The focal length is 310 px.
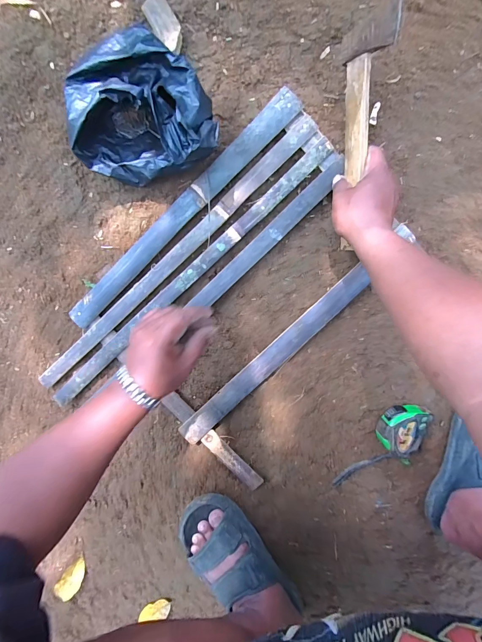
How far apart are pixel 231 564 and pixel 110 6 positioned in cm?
86.8

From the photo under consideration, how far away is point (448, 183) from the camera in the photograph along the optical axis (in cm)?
47.1

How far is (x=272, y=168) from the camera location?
45.8 centimetres

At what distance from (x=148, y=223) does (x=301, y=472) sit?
49.2 cm

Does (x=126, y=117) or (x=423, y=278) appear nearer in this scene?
(x=423, y=278)

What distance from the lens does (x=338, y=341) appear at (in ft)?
1.70

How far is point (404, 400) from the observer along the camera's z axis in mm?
525

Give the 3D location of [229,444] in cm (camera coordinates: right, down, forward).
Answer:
(-2.0, 21.6, 54.6)

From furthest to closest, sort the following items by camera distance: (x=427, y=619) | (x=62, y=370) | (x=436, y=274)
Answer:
(x=62, y=370)
(x=436, y=274)
(x=427, y=619)

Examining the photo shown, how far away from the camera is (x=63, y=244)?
509 millimetres

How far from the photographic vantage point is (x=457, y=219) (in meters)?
0.48

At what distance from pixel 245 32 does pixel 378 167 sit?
0.28 m

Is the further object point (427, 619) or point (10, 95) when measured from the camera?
point (10, 95)

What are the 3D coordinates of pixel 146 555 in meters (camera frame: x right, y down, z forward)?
(-0.173, 0.429, 0.575)

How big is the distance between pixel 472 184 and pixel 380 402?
0.36 metres

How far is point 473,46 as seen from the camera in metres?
0.45

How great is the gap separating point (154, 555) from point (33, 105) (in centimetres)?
77.4

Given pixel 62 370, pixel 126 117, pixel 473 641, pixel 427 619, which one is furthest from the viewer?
pixel 62 370

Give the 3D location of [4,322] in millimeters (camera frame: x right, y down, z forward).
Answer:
(-400, 3, 532)

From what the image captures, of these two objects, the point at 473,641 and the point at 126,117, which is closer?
the point at 473,641

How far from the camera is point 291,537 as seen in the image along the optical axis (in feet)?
1.86

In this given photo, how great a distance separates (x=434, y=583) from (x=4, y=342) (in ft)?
2.86

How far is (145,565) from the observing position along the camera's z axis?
0.58m
